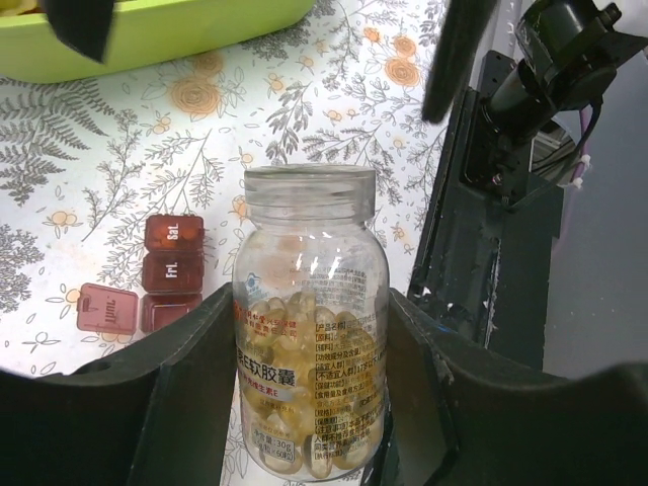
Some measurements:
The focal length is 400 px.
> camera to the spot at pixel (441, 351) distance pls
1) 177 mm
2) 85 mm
2
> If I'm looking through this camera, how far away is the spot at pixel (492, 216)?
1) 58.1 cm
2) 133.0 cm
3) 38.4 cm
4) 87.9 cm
3
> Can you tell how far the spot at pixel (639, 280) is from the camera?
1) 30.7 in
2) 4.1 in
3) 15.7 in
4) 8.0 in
3
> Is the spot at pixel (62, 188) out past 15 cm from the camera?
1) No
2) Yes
2
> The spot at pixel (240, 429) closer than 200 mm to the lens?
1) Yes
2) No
2
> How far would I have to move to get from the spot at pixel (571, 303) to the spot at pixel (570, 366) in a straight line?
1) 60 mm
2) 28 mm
1
